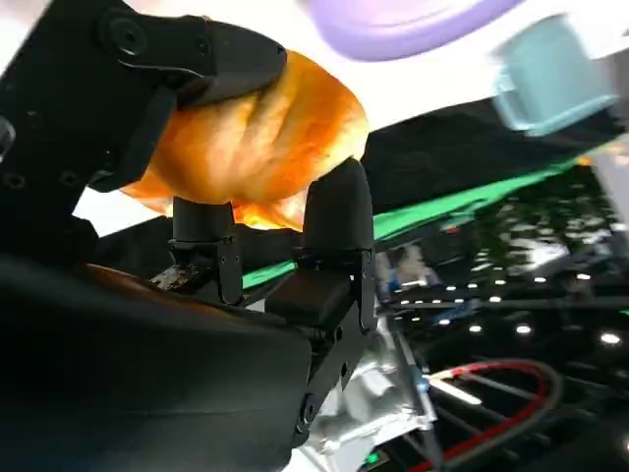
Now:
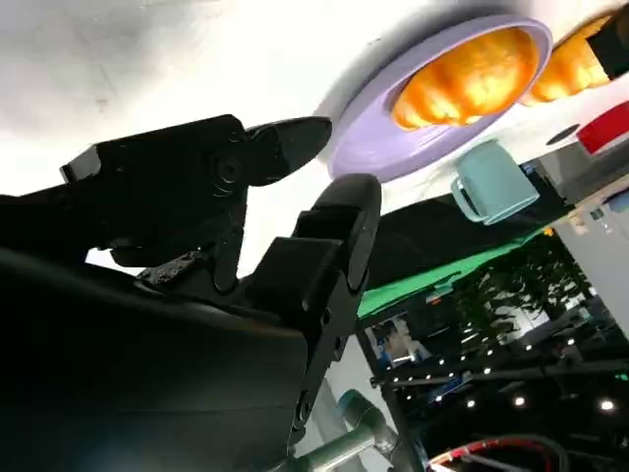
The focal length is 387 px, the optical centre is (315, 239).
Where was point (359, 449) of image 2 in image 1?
[361, 371]
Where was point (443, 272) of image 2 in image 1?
[465, 199]
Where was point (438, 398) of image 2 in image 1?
[444, 322]
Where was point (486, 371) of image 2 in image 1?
[495, 299]
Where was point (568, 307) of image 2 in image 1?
[586, 242]
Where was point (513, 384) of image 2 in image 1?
[519, 314]
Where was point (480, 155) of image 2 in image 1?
[539, 37]
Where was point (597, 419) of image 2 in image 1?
[596, 350]
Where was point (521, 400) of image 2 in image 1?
[525, 328]
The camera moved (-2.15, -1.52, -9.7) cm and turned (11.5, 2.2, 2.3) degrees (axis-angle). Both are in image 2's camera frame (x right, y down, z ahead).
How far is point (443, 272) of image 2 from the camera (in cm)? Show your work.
Same point in image 1: (465, 199)
Lens distortion: small
Without the rotation = (465, 199) rotated by (-11.5, -2.2, -2.3) degrees = (448, 271)
Disparity in x = 448 - 443 = 5 px, too small to triangulate
Depth ≈ 103.8 cm
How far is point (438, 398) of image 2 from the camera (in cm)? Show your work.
Same point in image 1: (444, 322)
Lens distortion: small
Without the rotation = (444, 322) rotated by (-11.5, -2.2, -2.3) degrees = (440, 401)
Disparity in y = 401 - 398 = 3 px, too small to triangulate
Depth ≈ 482.6 cm
